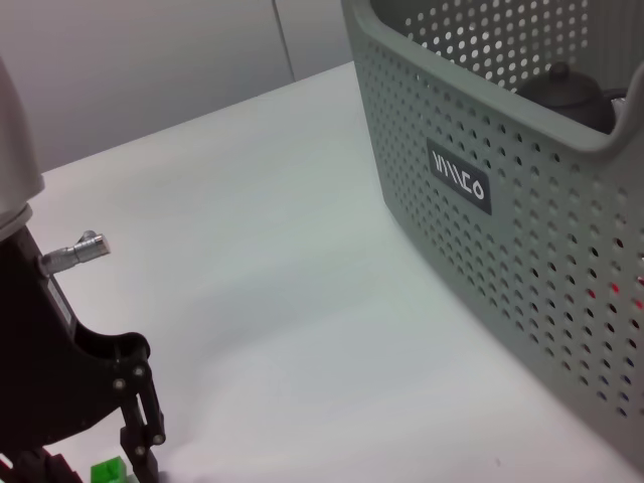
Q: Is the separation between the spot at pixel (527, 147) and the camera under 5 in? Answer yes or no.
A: No.
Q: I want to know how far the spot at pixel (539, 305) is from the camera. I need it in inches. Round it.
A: Approx. 11 in.
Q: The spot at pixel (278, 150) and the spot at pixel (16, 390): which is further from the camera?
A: The spot at pixel (278, 150).
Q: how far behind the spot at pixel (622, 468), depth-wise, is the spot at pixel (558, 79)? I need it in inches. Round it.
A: Approx. 7 in.
